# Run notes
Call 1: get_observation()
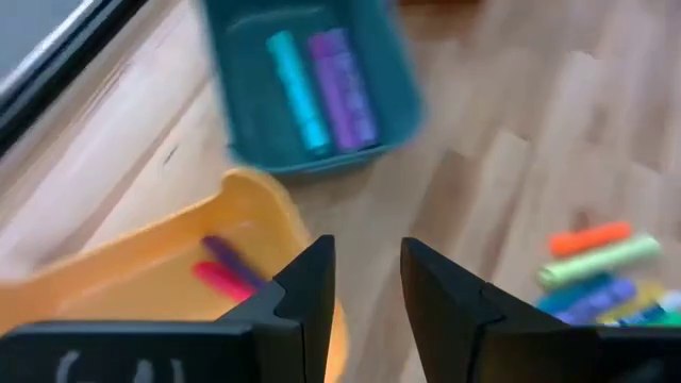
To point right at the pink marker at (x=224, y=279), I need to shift 10.0 centimetres left and 9.4 centimetres down.
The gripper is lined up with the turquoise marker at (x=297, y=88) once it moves 5.1 centimetres left and 3.9 centimetres up.
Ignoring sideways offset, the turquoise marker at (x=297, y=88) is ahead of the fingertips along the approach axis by 21.9 centimetres.
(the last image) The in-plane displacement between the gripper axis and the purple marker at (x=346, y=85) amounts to 0.8 centimetres left and 4.1 centimetres up.
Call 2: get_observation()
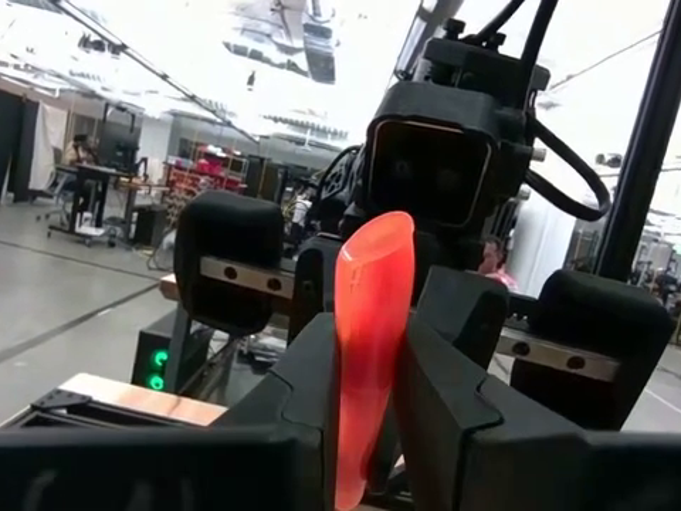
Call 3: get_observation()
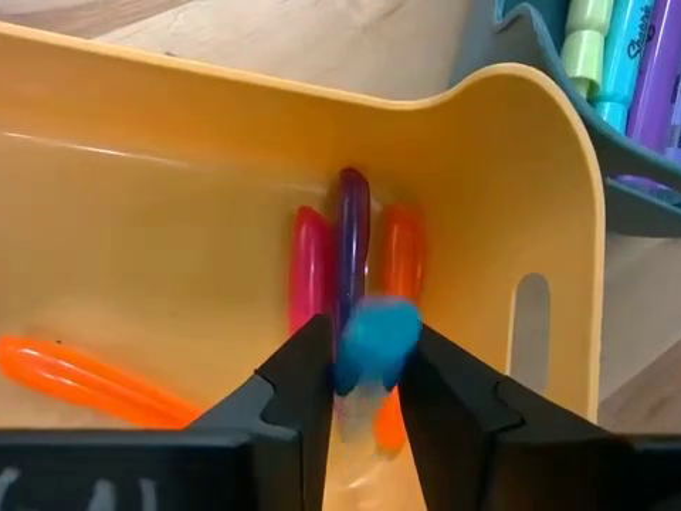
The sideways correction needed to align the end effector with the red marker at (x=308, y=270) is 1.7 centimetres left.
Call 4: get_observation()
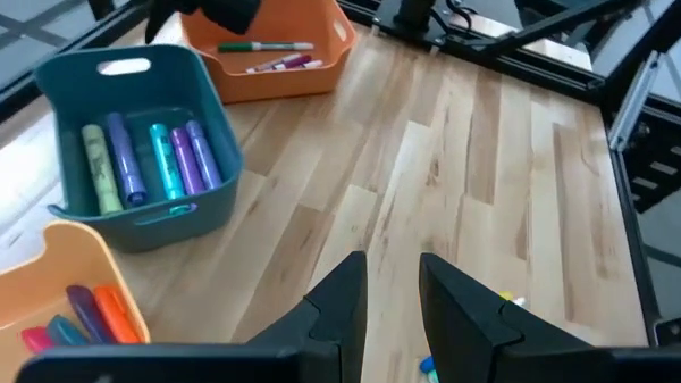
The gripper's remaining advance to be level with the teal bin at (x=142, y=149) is 29.3 centimetres.
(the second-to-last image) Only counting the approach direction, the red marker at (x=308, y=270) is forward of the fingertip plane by 5.3 centimetres.
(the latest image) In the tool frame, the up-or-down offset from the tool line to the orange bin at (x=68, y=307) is 12.0 centimetres down.
